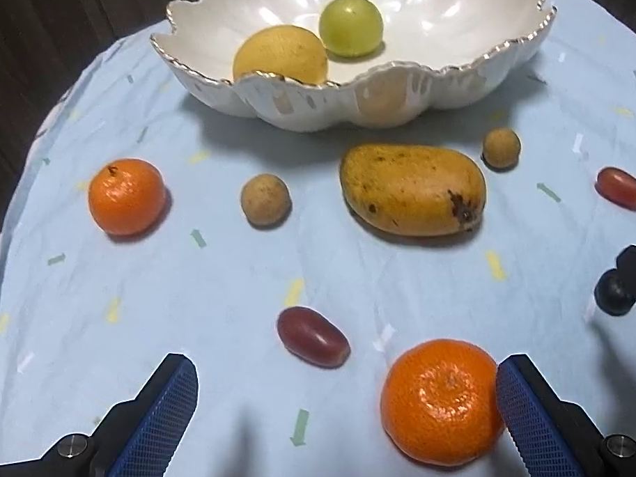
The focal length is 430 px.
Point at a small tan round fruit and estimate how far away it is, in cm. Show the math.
Location: (264, 199)
Endpoints: (254, 178), (277, 224)
Size in the image = sqrt((277 - 254)^2 + (224 - 178)^2) = 51 px
True size: about 2.6 cm
Depth = focal length * true size / size in the image = 430 * 2.6 / 51 = 21.9 cm
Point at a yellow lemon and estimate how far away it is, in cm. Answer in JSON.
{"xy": [290, 51], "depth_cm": 23.2}
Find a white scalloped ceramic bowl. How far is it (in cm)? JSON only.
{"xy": [461, 17], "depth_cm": 31.5}
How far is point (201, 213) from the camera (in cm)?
23.3
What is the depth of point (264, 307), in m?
0.19
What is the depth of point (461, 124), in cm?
24.9
